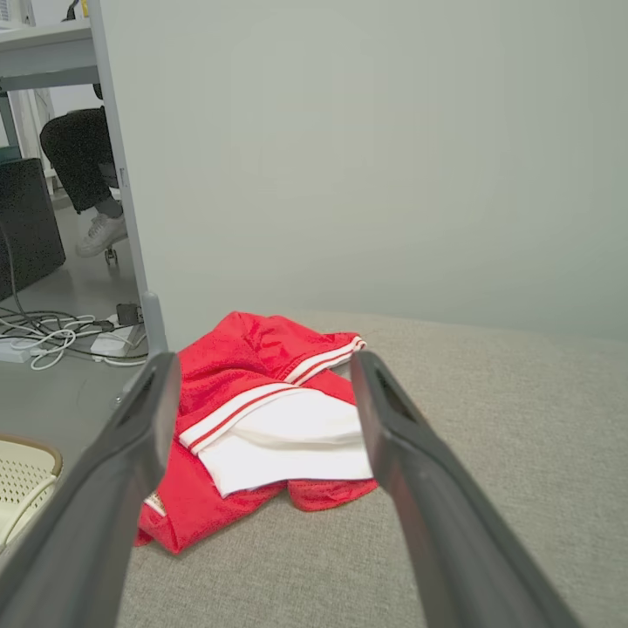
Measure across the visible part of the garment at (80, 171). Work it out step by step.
Real span ≈ 35.2 cm
Endpoints: (70, 112), (87, 208)
Span in the image = √((87 − 70)² + (208 − 112)²) = 97 px
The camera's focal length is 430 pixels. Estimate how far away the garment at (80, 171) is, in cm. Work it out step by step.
Distance from the camera = focal length × real span ÷ span in the image = 430 × 35.2 ÷ 97 = 156.0 cm
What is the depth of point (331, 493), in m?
0.275
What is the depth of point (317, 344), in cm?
41.7
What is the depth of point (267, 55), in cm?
67.9
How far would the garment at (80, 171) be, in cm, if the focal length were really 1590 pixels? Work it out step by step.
Distance from the camera = focal length × real span ÷ span in the image = 1590 × 35.2 ÷ 97 = 577.0 cm
